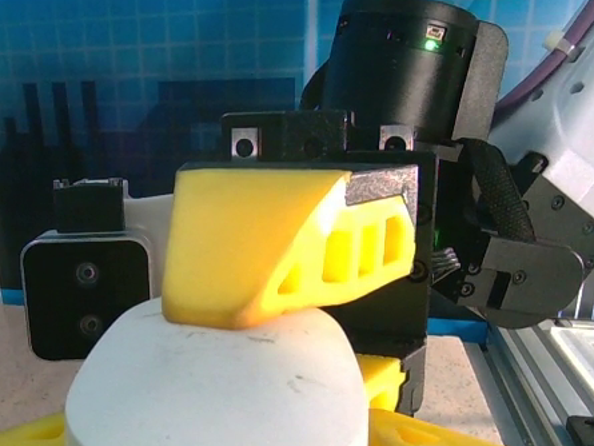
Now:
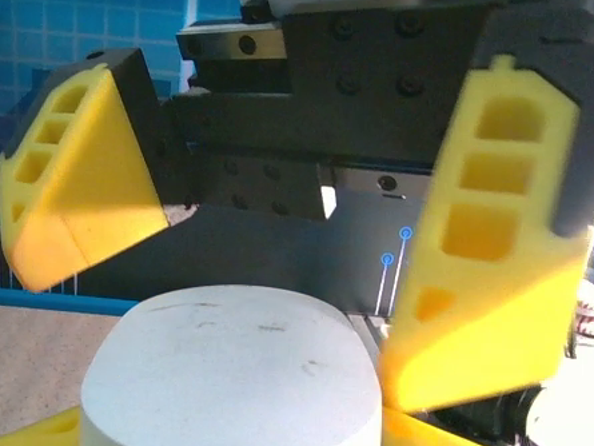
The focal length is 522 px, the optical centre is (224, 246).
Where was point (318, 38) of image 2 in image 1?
moved
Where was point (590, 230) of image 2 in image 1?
moved
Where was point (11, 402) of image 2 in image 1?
hidden
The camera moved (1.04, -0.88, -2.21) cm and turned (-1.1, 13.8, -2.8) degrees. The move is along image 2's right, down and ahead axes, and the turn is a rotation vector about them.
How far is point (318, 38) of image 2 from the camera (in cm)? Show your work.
Match in image 1: it moved, so can't triangulate
Depth ≈ 13.4 cm
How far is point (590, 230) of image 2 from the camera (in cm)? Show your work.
Match in image 1: it moved, so can't triangulate
Depth ≈ 7.6 cm
